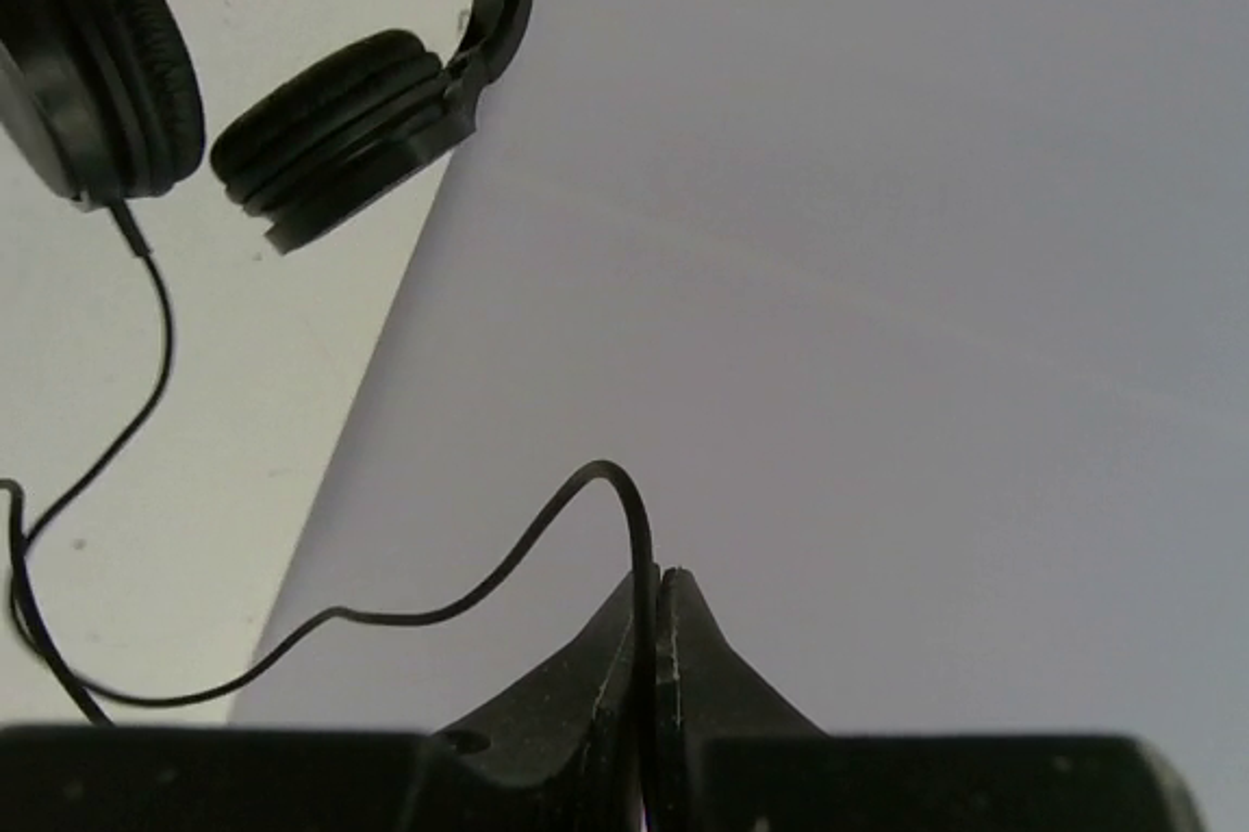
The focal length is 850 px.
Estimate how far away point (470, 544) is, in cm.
71.1
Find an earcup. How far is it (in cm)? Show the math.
Pixel: (335, 96)
Opposite edges: (216, 169), (426, 50)
Size in pixels = √((426 - 216)² + (169 - 50)²) = 241 px
True size ≈ 6.0 cm
Depth = focal length · true size / size in pixels = 850 · 6.0 / 241 = 21.2 cm
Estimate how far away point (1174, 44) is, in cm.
66.5
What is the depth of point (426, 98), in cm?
21.6
